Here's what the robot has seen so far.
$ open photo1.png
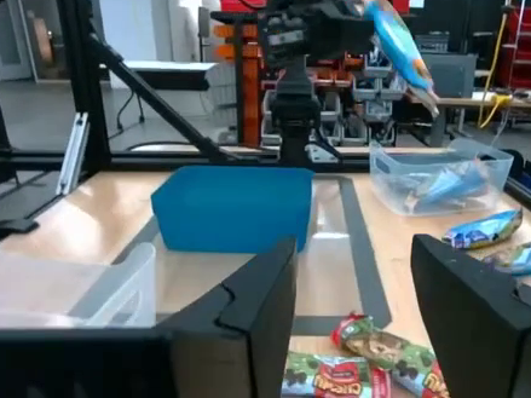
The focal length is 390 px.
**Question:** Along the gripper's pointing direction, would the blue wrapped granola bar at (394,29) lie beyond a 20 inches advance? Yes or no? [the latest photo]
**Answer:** No.

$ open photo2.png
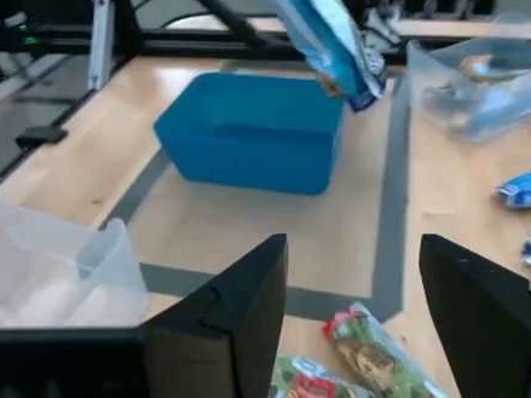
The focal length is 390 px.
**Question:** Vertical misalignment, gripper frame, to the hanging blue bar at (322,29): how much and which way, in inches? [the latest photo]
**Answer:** 2.4 inches up.

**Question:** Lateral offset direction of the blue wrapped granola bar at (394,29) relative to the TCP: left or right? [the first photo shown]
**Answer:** Right.

